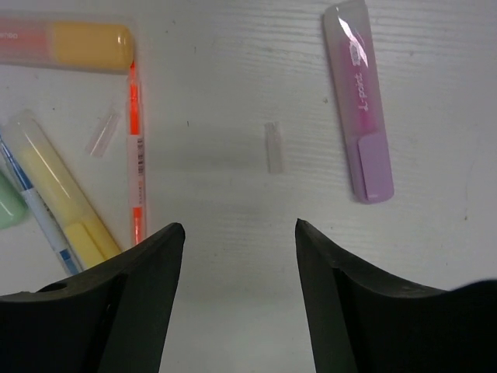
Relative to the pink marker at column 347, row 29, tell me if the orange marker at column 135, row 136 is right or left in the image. left
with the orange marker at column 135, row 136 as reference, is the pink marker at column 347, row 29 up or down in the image up
